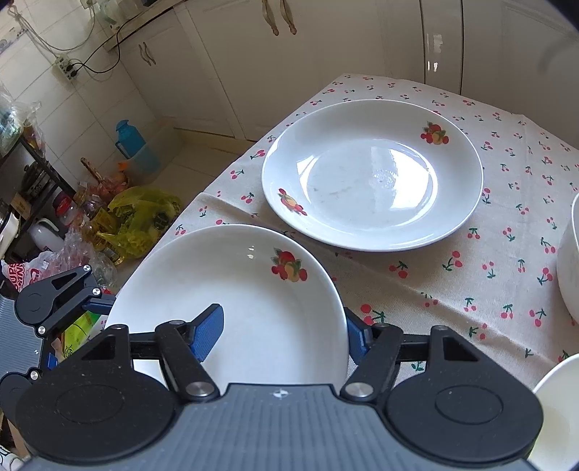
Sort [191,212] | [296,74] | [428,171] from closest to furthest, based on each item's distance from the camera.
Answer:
[428,171] < [191,212] < [296,74]

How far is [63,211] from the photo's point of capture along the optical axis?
3.431 ft

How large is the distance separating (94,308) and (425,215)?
0.902ft

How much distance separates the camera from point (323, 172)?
23.5 cm

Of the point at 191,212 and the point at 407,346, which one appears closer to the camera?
the point at 407,346

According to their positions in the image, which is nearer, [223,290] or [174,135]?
[223,290]

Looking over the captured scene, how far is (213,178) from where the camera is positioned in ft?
3.951

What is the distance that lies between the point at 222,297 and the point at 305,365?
7.2 cm

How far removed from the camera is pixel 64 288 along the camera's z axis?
17.2 centimetres

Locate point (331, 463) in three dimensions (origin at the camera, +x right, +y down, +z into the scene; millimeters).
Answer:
(9, 38, 36)

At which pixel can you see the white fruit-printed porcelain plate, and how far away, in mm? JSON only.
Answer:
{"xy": [250, 308], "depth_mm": 166}

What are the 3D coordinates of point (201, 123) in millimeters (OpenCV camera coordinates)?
(-409, -641, 1231)

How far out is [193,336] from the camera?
9.4cm

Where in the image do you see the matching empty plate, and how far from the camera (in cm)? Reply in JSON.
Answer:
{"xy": [373, 174], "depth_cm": 22.1}

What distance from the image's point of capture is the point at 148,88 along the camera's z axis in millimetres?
1202

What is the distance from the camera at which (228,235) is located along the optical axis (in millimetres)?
173

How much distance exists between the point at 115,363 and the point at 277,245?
0.372ft

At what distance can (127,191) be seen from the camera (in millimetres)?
1023

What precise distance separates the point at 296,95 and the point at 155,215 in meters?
0.703
